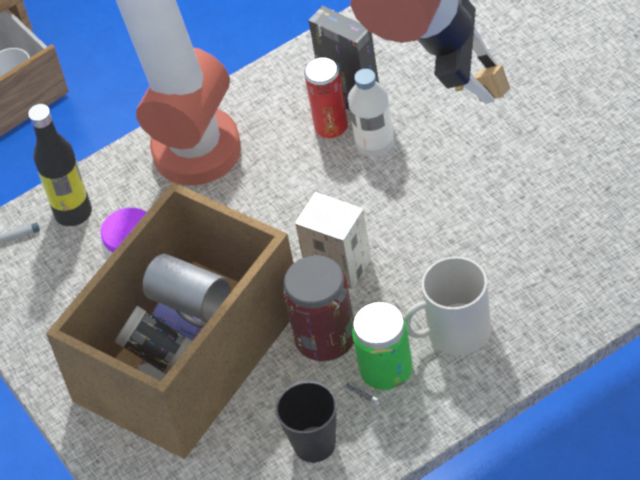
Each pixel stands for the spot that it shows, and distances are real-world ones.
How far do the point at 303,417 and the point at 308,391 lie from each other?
52 mm

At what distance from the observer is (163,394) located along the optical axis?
9.040 ft

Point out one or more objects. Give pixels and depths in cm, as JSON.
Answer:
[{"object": "can", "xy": [326, 98], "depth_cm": 313.1}, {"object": "box", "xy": [335, 235], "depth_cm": 294.1}]

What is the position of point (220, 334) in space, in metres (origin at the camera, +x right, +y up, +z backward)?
(-0.136, -0.129, -2.831)

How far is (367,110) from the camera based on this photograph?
121.90 inches

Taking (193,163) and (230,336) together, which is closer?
(230,336)

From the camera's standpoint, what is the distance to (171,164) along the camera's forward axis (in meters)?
3.171

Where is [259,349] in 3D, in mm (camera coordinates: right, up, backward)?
(-86, -156, -2954)

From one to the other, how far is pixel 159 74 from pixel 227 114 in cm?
21.8

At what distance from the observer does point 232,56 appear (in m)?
4.571

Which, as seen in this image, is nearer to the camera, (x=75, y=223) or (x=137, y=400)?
(x=137, y=400)

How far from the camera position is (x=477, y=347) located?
2932 millimetres

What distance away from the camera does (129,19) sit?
2954mm

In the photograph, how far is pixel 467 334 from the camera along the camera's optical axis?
2898mm

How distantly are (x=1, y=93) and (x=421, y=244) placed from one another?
5.268ft

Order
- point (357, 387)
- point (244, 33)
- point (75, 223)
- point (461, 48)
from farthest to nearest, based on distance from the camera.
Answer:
point (244, 33) > point (75, 223) > point (357, 387) > point (461, 48)

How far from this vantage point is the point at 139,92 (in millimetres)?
4538

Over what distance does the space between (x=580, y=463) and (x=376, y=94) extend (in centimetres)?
105.2
